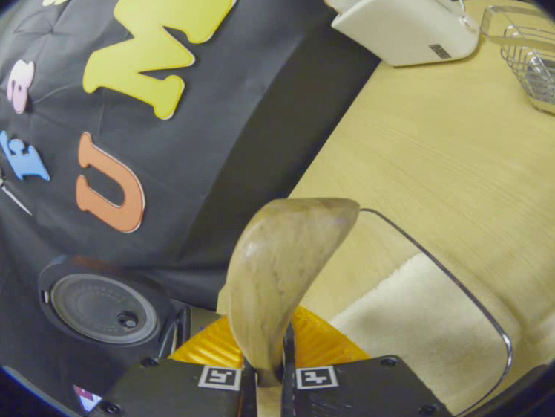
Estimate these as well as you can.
The camera's distance to the spot at (307, 195) is greater than its distance to the spot at (79, 298) by 25 centimeters.
The camera's distance to the spot at (69, 125) is greater than its distance to the spot at (400, 298) by 27 centimeters.
The camera's distance to the spot at (165, 241) is greater than its distance to the spot at (339, 342) by 66 centimeters.
The depth of the spot at (452, 207) is 21 centimeters.
